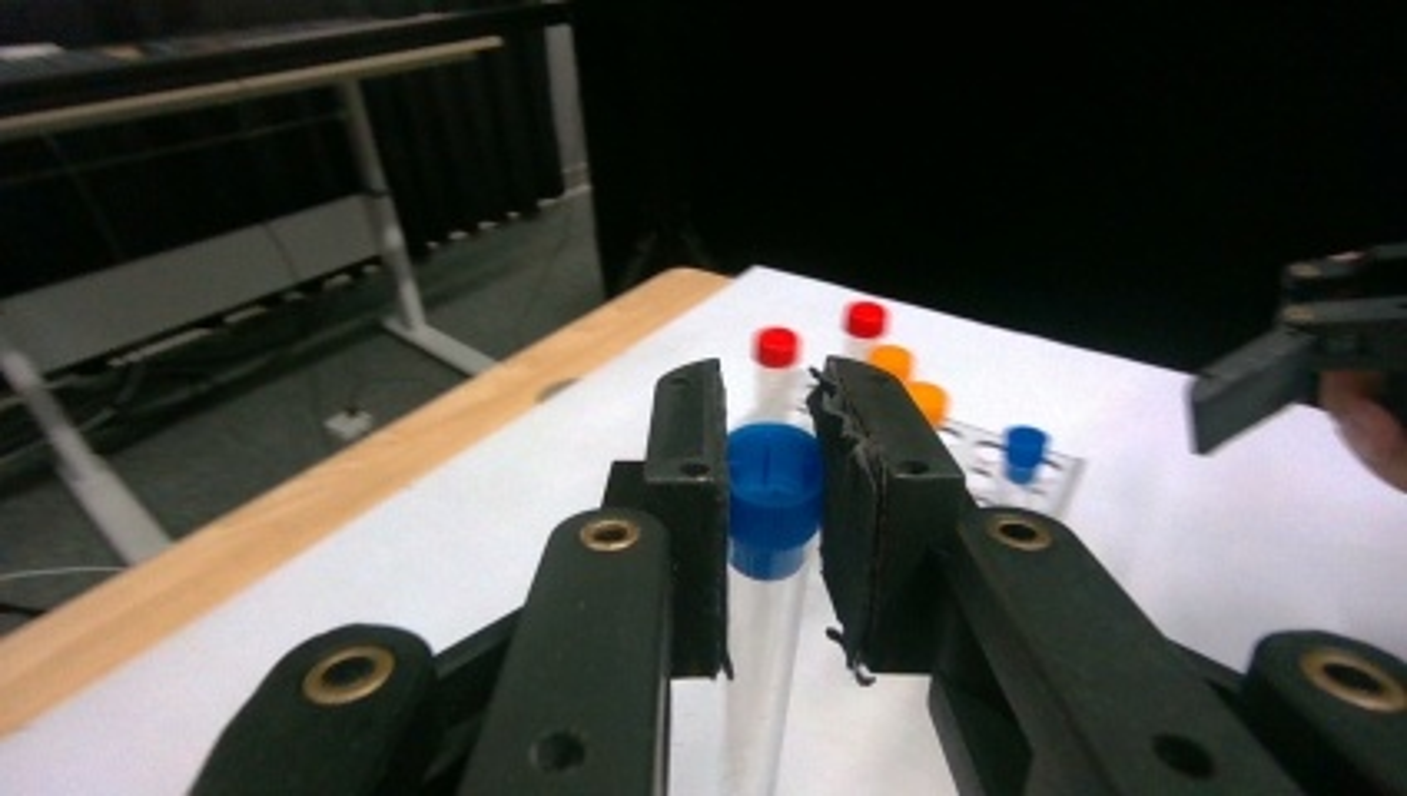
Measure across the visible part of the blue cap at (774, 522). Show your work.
Physical span ≈ 2.1 cm
Edges: (774, 426), (774, 578)
Span in the image = 578 - 426 = 152 px
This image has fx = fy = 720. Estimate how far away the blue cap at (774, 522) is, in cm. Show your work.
Depth = focal length · physical span / span in the image = 720 · 2.1 / 152 = 9.9 cm
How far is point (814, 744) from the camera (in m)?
0.301
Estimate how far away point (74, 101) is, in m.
0.892
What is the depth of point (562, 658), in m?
0.055
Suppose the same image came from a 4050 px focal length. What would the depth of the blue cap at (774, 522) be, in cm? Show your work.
Depth = focal length · physical span / span in the image = 4050 · 2.1 / 152 = 56.0 cm
